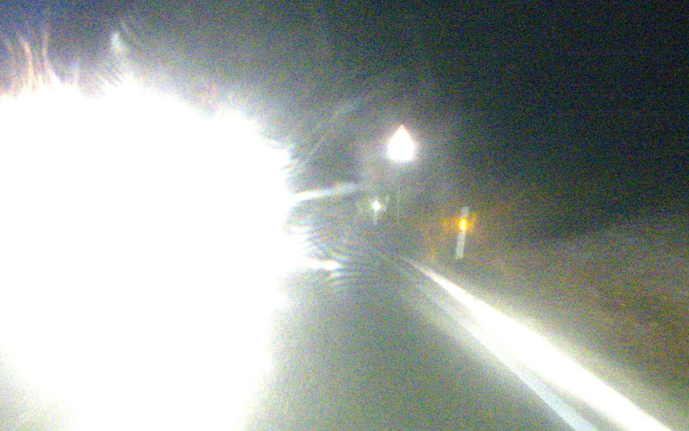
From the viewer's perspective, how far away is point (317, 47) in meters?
53.0

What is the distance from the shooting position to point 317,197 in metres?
53.2

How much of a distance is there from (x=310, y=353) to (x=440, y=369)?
6.17 ft

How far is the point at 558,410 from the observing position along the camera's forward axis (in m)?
11.7

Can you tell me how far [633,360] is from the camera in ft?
44.9

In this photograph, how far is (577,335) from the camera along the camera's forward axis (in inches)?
646

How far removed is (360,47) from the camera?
53.1m

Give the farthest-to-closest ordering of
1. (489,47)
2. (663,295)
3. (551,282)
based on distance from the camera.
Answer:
(489,47) → (551,282) → (663,295)

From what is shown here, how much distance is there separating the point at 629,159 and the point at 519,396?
39.6 meters

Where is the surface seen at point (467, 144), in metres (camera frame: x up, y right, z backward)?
(2.25, 3.90, -53.15)

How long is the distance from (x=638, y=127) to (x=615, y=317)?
41.3 meters

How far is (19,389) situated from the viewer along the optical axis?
41.3ft

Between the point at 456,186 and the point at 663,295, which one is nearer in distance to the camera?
the point at 663,295

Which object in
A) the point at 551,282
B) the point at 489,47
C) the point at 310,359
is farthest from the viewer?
the point at 489,47

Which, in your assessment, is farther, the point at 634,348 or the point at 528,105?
the point at 528,105

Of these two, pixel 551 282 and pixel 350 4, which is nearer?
pixel 551 282

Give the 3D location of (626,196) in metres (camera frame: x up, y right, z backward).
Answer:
(0.55, 8.30, -49.20)

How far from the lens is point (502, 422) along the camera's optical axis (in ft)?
35.7

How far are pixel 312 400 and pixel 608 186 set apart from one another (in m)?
39.4

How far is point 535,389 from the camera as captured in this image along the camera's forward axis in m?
12.8

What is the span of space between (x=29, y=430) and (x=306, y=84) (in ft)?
141

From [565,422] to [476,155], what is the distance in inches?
2089

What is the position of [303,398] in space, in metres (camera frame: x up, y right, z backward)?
(-1.32, -0.30, -12.14)
